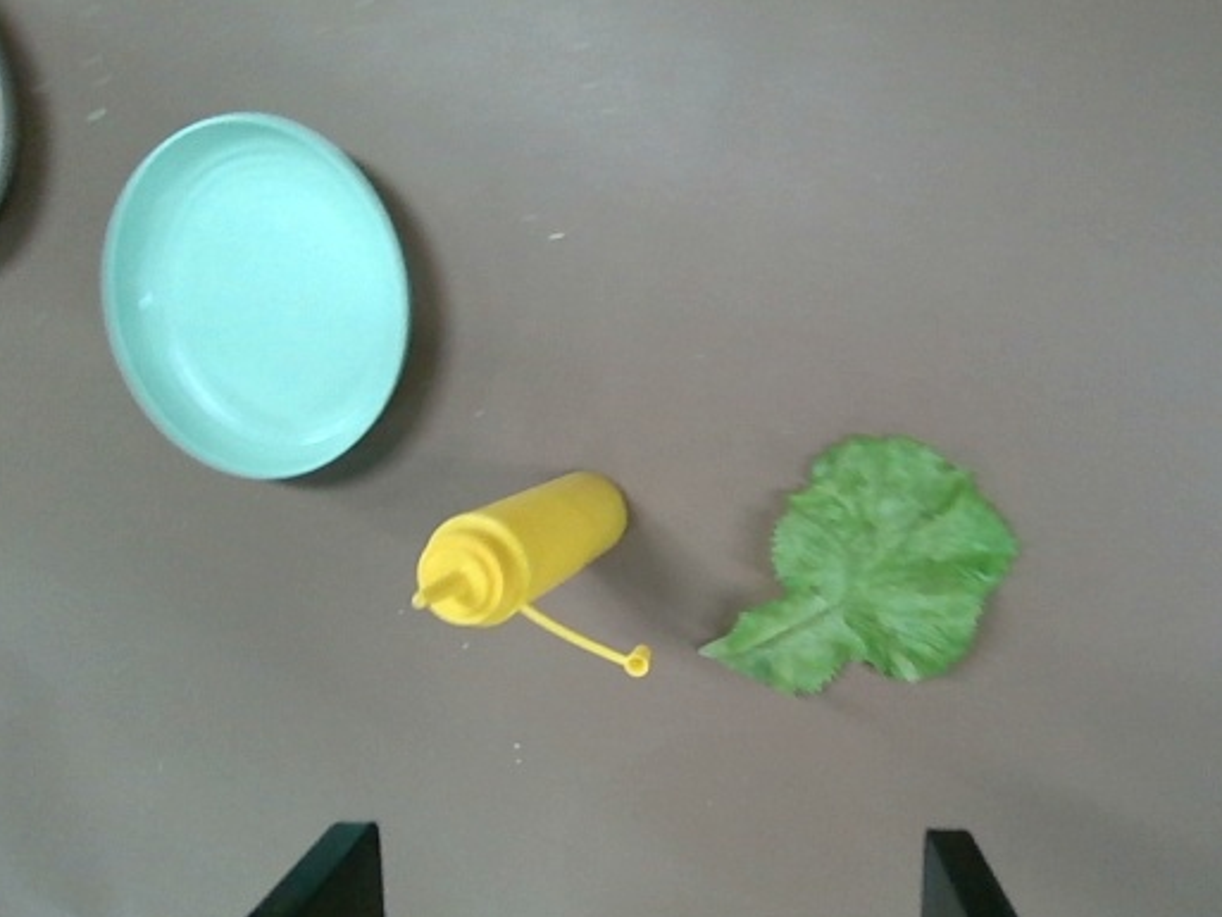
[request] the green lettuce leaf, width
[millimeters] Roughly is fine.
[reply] 110
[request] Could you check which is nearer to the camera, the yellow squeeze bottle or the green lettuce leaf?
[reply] yellow squeeze bottle
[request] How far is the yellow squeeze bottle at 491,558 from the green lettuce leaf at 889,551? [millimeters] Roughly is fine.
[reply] 201
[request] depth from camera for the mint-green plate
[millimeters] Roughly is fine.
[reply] 533
